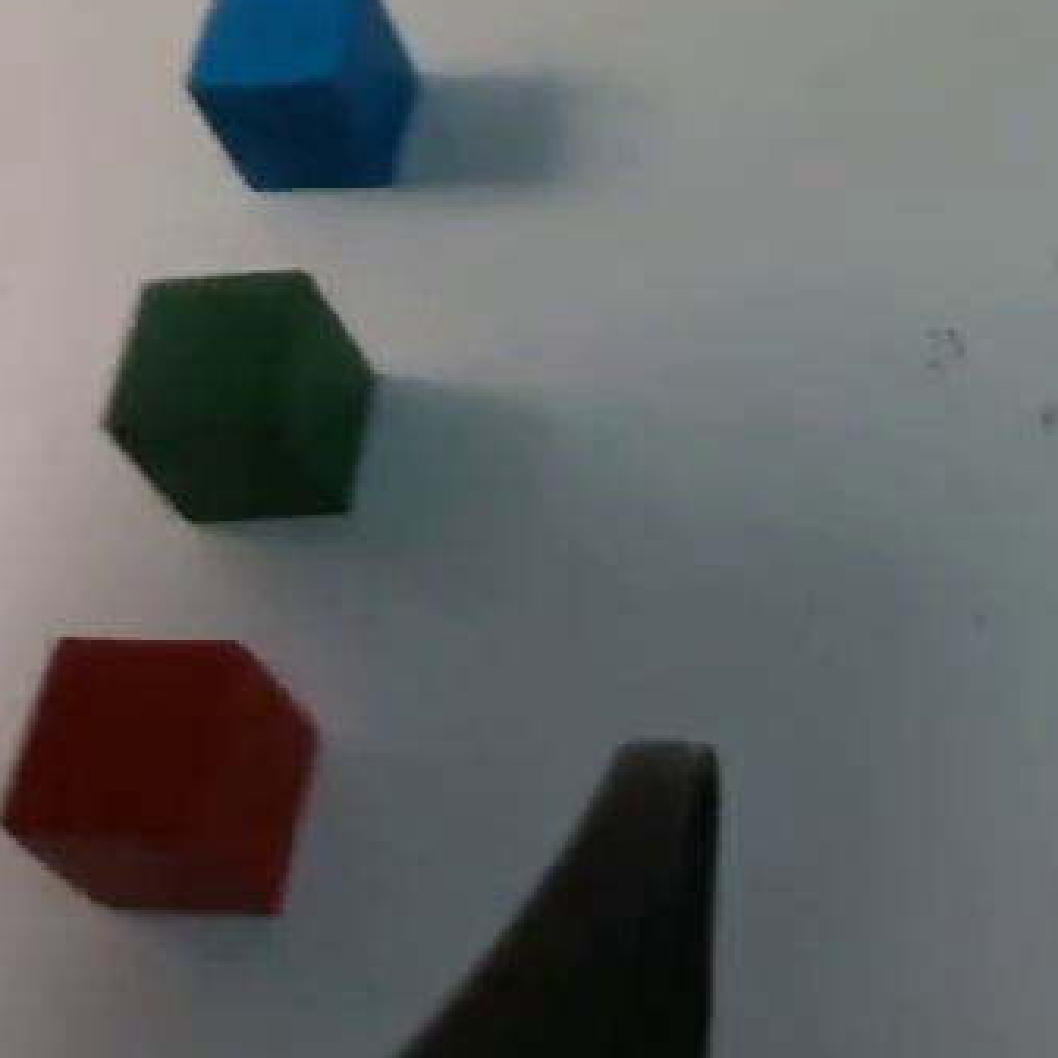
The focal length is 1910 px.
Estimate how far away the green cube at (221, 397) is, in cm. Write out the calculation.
True size ≈ 7.6 cm
Endpoints: (106, 406), (373, 387)
Apparent size = sqrt((373 - 106)^2 + (406 - 387)^2) = 268 px
Distance from the camera = focal length * true size / apparent size = 1910 * 7.6 / 268 = 54.2 cm
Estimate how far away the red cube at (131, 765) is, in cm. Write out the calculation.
True size ≈ 6.6 cm
Endpoints: (27, 741), (299, 804)
Apparent size = sqrt((299 - 27)^2 + (804 - 741)^2) = 279 px
Distance from the camera = focal length * true size / apparent size = 1910 * 6.6 / 279 = 45.2 cm
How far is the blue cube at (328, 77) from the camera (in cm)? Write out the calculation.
True size ≈ 7.2 cm
Endpoints: (189, 82), (412, 75)
Apparent size = sqrt((412 - 189)^2 + (82 - 75)^2) = 223 px
Distance from the camera = focal length * true size / apparent size = 1910 * 7.2 / 223 = 61.7 cm
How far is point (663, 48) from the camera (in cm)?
62.9
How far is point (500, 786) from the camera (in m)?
0.482
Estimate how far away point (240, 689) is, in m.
0.460
